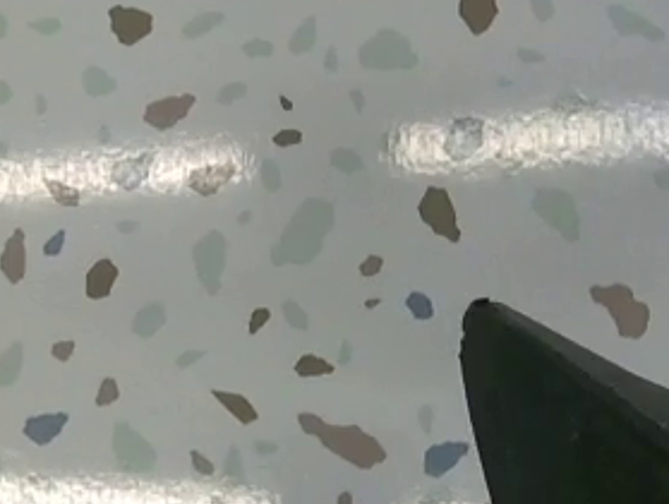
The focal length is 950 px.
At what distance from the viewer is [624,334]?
305 millimetres

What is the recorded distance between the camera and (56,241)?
35.3cm

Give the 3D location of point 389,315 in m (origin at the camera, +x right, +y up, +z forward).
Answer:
(0.017, -0.021, 0.322)

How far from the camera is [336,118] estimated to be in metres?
0.33

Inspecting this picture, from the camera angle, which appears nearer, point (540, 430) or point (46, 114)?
point (540, 430)

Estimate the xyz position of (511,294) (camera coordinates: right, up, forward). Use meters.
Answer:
(0.055, -0.013, 0.313)

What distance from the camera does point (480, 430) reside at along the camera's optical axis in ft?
0.48

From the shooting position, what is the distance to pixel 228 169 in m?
0.34

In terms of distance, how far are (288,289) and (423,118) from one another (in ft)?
0.24

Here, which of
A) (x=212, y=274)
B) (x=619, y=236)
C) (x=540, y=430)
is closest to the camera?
(x=540, y=430)

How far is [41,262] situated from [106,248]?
0.094 ft

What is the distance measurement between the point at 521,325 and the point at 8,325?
272mm

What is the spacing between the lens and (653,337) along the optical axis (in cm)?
30.3

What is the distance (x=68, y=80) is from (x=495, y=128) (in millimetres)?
162

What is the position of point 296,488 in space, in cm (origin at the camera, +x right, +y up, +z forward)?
(-1.4, -8.0, 32.7)

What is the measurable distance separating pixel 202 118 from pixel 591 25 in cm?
13.4

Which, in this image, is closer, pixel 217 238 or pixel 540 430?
pixel 540 430

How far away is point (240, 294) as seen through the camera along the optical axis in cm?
33.5

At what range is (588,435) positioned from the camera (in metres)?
0.11

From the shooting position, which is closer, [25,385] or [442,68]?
[442,68]

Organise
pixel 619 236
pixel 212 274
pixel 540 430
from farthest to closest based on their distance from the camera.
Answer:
pixel 212 274
pixel 619 236
pixel 540 430

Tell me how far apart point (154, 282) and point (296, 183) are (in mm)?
64

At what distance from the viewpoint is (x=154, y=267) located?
0.34 meters
